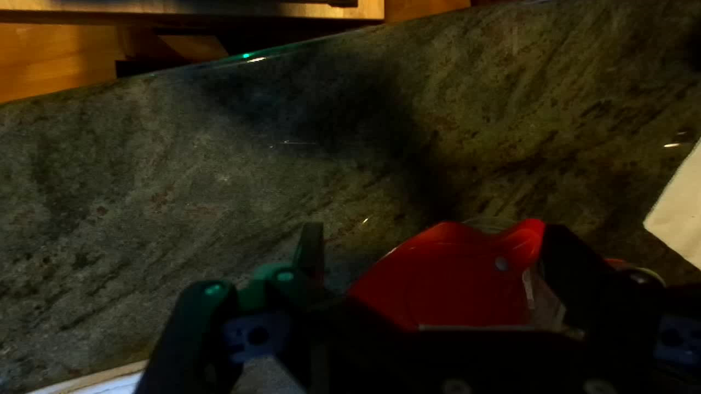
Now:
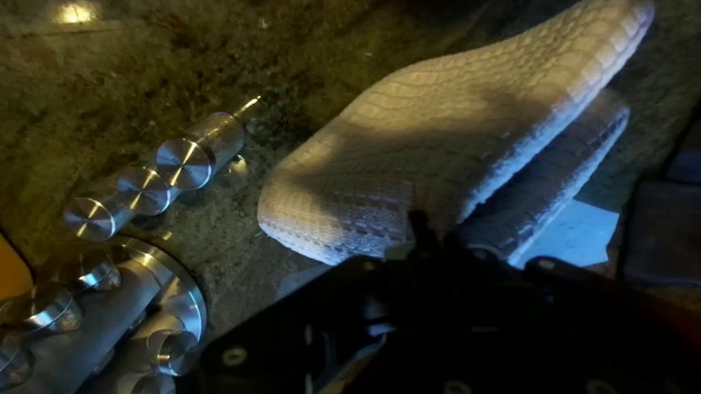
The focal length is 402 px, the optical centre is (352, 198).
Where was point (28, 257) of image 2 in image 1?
out of view
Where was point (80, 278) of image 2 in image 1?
out of view
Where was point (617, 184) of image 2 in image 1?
out of view
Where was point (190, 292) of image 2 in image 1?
out of view
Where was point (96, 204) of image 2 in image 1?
out of view
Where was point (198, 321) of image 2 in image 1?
out of view
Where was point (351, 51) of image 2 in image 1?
[75, 341]
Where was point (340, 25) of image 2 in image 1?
[66, 322]
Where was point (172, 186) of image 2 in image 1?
out of view
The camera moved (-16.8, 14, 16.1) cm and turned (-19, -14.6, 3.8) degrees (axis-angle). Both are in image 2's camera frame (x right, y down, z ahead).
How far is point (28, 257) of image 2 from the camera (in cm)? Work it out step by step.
In image 1: out of view, so can't triangulate
Depth: about 48.4 cm
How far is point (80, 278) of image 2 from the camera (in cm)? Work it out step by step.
In image 1: out of view, so can't triangulate
Depth: about 37.6 cm
